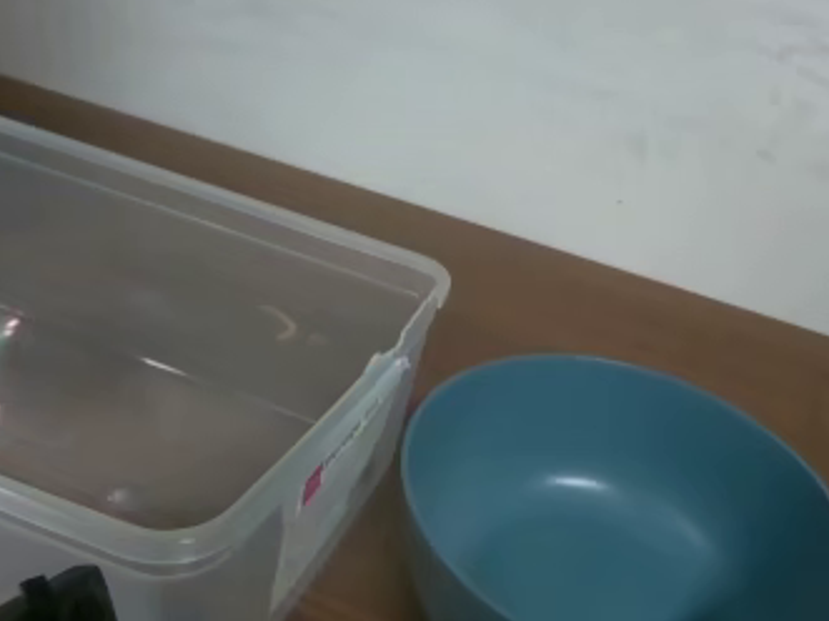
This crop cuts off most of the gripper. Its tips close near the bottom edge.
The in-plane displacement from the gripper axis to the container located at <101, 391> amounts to 192 mm left and 119 mm down.
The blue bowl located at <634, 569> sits 271 mm from the gripper's fingertips.
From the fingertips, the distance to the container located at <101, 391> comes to 340 mm.
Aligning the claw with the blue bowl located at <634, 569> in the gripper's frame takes 53 mm right and 175 mm down.
